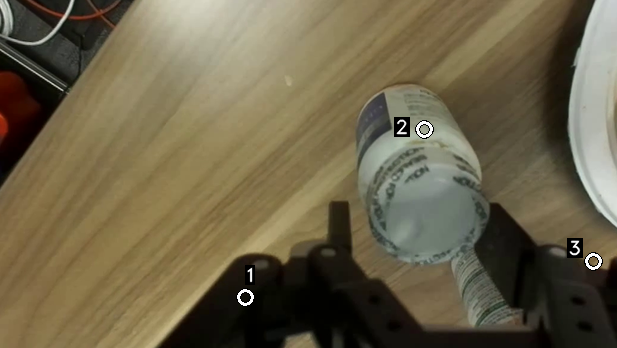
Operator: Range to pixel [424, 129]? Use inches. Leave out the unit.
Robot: 6.0
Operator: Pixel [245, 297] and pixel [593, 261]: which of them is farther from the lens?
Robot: pixel [593, 261]
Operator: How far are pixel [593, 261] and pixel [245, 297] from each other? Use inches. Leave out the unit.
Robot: 8.9
